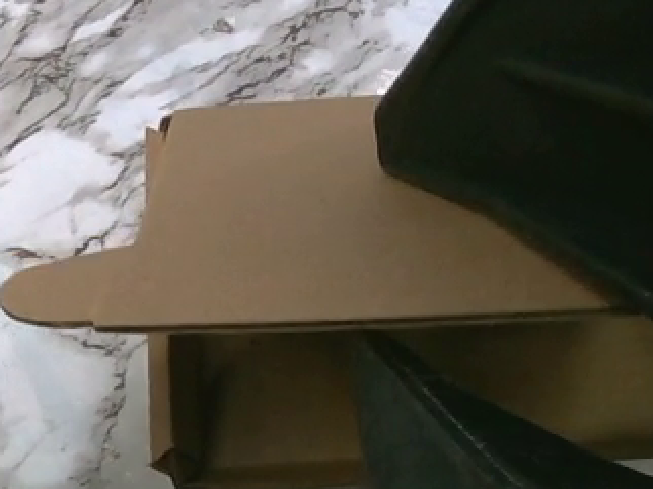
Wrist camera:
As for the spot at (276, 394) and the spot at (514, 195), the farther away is the spot at (276, 394).
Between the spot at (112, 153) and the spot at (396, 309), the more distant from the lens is the spot at (112, 153).
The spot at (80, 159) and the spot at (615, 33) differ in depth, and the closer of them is the spot at (615, 33).
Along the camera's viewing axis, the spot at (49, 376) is 19 centimetres out.
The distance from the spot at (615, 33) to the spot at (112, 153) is 15 centimetres.
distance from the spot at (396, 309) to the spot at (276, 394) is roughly 8 centimetres
